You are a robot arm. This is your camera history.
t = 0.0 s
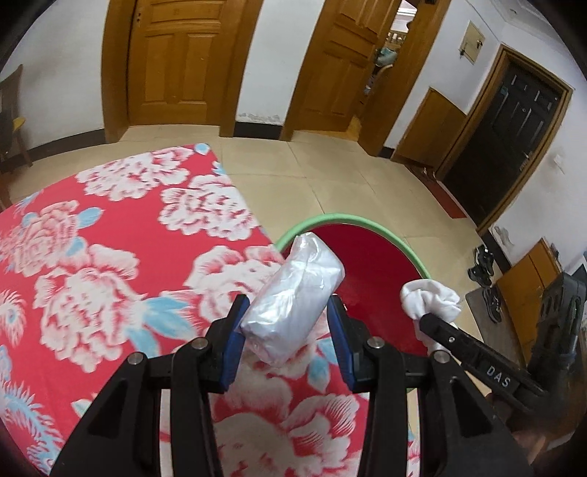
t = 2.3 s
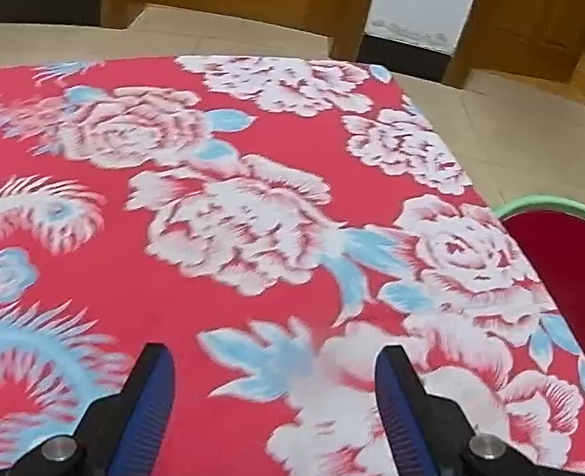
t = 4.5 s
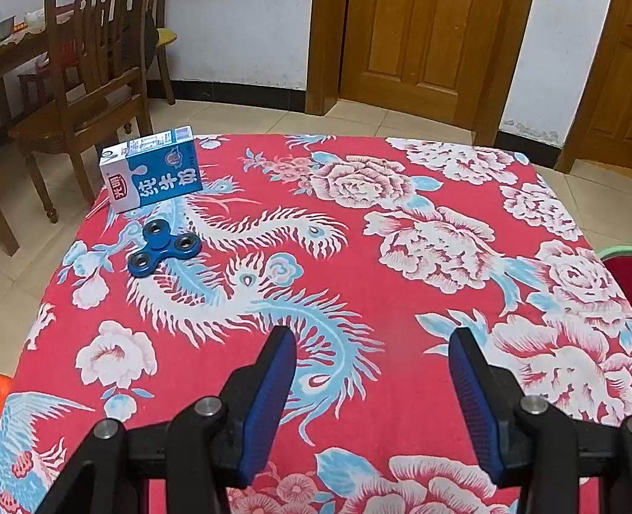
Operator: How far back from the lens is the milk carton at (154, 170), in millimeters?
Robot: 358
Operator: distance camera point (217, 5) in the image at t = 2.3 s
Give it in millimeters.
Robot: 1815
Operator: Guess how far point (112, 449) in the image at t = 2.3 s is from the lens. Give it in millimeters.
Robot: 78
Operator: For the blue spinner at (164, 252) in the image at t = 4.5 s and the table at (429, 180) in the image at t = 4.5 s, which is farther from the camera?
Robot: table
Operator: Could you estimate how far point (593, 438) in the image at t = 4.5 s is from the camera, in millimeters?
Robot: 59
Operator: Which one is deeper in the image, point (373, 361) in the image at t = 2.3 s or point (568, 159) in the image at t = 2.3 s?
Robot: point (568, 159) in the image at t = 2.3 s
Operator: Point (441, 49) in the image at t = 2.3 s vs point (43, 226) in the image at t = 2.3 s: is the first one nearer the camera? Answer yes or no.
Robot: No
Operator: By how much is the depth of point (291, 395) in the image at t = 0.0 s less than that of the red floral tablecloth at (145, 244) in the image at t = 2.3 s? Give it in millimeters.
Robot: 139
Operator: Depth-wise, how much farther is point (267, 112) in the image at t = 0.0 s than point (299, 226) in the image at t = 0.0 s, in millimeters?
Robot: 1105
